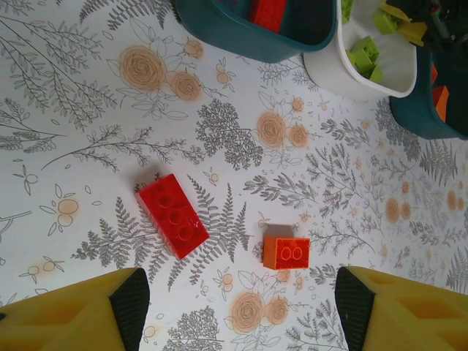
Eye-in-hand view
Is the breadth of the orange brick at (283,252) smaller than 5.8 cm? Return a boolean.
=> true
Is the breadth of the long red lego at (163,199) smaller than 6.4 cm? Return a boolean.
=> true
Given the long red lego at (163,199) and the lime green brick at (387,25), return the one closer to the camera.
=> long red lego
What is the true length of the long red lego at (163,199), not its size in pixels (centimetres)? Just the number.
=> 6.4
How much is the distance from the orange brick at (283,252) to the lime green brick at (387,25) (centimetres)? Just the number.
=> 31.1
